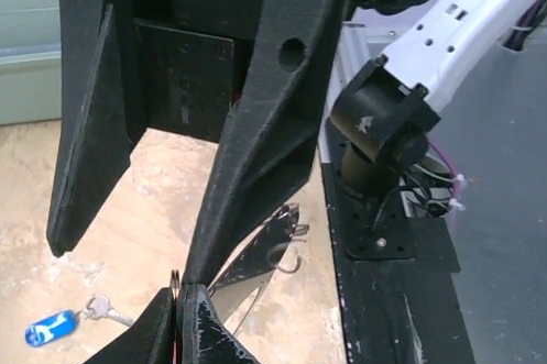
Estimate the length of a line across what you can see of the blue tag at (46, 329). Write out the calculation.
Physical span ≈ 5.1 cm
Edge pixels: (25, 339), (77, 317)
Span in the image = √((77 − 25)² + (339 − 317)²) = 56 px
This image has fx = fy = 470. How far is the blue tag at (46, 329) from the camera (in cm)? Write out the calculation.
Distance = focal length × physical span / span in the image = 470 × 5.1 / 56 = 42.8 cm
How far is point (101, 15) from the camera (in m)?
0.149
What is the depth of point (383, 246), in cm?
48.7
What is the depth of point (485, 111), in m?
0.601
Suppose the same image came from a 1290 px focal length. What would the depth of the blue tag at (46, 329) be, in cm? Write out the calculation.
Distance = focal length × physical span / span in the image = 1290 × 5.1 / 56 = 117.5 cm
